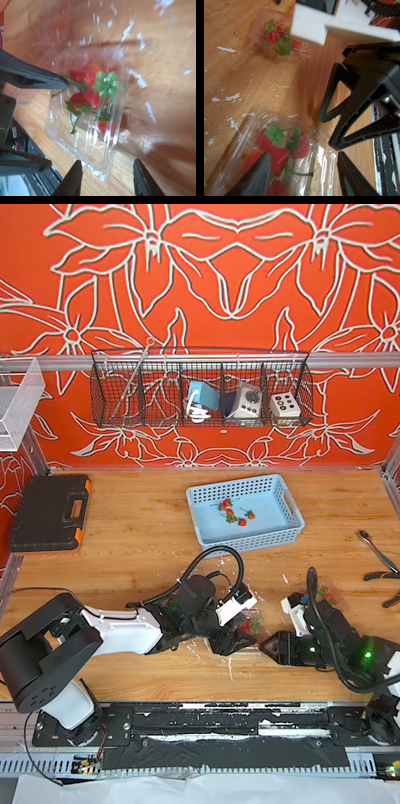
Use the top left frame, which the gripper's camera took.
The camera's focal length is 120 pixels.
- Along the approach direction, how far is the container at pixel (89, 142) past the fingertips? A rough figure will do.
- 5 centimeters
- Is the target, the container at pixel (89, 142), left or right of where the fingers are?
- Left
